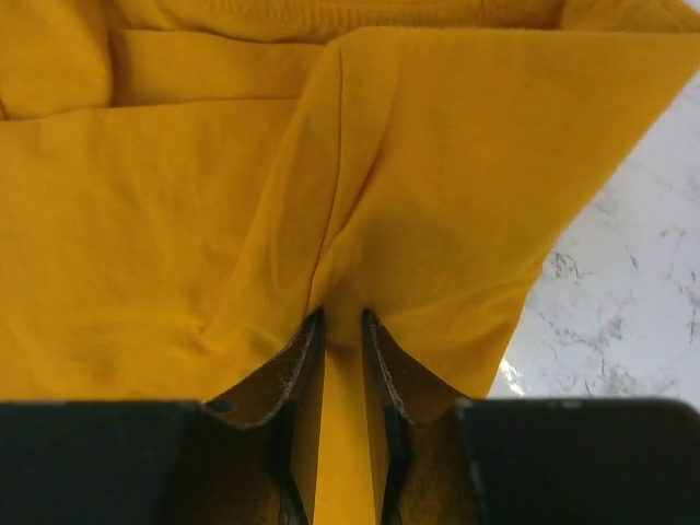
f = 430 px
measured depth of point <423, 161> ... 129 millimeters
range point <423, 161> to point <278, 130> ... 47 millimeters
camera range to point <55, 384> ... 170 millimeters
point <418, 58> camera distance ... 121 millimeters
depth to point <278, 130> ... 135 millimeters
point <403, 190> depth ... 131 millimeters
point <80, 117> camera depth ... 136 millimeters
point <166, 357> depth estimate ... 160 millimeters
